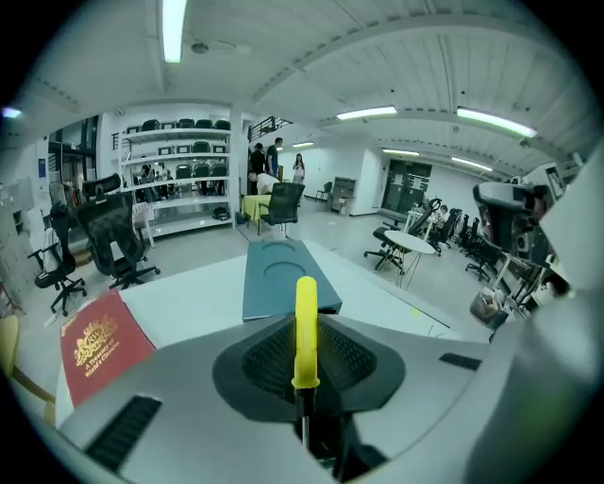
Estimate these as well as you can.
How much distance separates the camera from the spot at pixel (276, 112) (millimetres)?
2796 millimetres.
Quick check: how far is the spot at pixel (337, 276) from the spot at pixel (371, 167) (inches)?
222.8 inches.
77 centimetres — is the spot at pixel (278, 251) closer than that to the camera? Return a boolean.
True
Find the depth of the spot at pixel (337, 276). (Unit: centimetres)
39.3 centimetres.
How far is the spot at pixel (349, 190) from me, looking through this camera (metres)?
4.774 metres.
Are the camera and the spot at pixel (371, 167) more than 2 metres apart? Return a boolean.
True
